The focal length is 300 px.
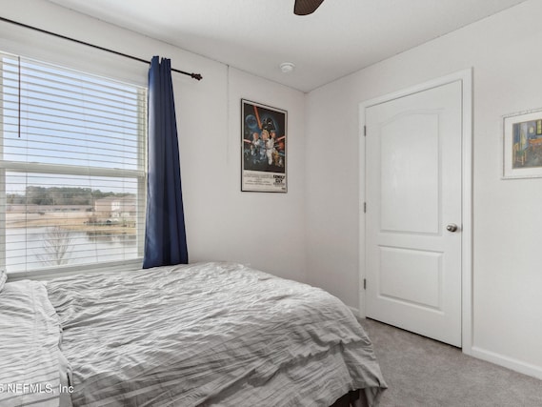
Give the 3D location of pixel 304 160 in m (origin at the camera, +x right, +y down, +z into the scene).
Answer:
(0.40, -0.51, 3.54)

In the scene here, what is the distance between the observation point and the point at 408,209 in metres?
2.60

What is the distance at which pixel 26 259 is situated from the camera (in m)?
1.98

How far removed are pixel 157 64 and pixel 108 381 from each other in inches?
87.6

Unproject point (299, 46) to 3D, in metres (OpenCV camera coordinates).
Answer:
(0.24, -1.32, 2.53)

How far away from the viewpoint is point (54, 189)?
2068mm

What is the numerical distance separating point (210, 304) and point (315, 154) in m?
2.40

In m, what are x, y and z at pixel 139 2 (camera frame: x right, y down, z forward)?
(-0.88, -1.34, 2.01)

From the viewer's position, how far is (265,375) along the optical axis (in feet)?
3.61

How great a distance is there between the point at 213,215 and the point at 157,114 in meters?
0.99

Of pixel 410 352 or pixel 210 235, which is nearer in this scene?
pixel 410 352

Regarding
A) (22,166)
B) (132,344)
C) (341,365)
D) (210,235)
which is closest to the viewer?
(132,344)

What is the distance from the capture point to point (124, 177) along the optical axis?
93.4 inches

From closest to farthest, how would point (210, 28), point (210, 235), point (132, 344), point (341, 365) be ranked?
point (132, 344) → point (341, 365) → point (210, 28) → point (210, 235)

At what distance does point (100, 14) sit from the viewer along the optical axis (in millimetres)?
2145

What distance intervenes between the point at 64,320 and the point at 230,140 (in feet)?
6.69

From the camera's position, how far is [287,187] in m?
3.37

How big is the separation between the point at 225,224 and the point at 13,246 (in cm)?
153

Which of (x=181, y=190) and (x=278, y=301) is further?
(x=181, y=190)

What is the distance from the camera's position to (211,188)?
9.11ft

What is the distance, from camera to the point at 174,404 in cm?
89

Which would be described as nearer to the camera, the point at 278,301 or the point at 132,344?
the point at 132,344

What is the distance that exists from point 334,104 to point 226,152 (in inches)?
51.1
